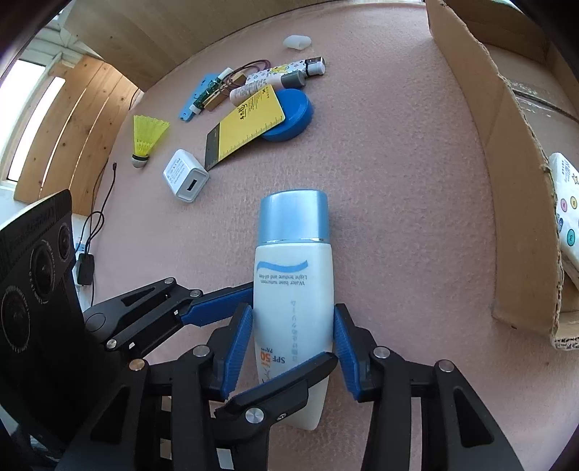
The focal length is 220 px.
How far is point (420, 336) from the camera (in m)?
0.10
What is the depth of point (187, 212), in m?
0.20
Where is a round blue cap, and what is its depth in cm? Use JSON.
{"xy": [292, 215], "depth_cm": 10.6}
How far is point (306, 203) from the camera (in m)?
0.11
